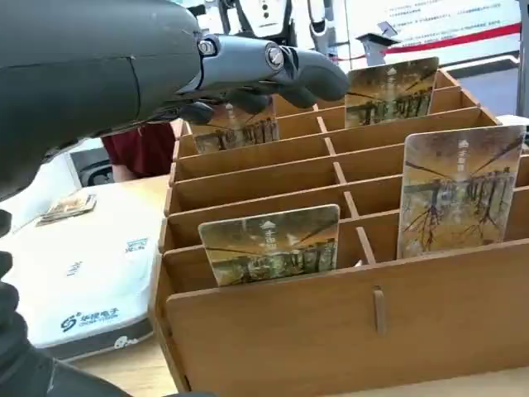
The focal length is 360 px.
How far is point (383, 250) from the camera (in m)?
0.172
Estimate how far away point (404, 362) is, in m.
0.165
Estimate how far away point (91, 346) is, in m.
0.221
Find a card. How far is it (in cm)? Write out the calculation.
Pixel: (462, 161)
Endpoints: (402, 187), (512, 195)
Span in pixels = √((512 − 402)² + (195 − 187)²) = 110 px
Actual span ≈ 5.1 cm
Distance from the camera = focal length × actual span ÷ span in pixels = 360 × 5.1 ÷ 110 = 16.7 cm
